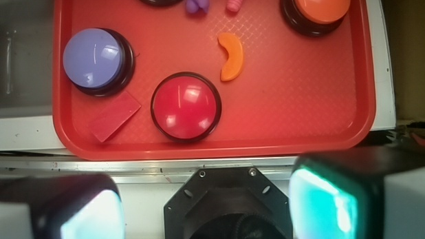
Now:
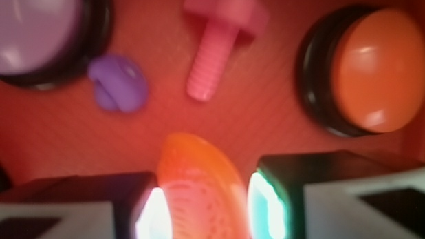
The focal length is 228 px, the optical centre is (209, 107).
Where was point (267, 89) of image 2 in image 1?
[265, 12]
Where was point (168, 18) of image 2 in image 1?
out of view
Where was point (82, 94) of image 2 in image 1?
[178, 11]
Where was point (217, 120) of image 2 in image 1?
[240, 25]
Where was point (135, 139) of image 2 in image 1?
[200, 33]
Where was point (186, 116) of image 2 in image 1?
[225, 22]
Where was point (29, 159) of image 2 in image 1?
[148, 41]
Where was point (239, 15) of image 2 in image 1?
out of view
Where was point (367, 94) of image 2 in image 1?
[310, 3]
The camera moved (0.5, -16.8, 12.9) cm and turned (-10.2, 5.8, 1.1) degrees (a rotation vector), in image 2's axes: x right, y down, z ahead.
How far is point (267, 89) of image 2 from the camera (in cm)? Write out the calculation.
Same point in image 1: (265, 12)
Lens distortion: small
With the camera's turn undone = (265, 12) rotated by (10.2, -5.8, -1.1) degrees = (243, -38)
Shift in y = -38 - 89 = -127 px
Pixels from centre = -38 - 107 = -145 px
Depth = (focal length * move down - pixels from centre * move ahead) / shift = (228 * (-16.8) - (-145) * 12.9) / (-127) = (-3830.4 - (-1870.5)) / (-127) = -1959.9 / (-127) = 15.4 cm
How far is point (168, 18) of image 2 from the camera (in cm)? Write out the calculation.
Same point in image 1: out of view, so can't triangulate
Estimated depth ≈ 13.3 cm
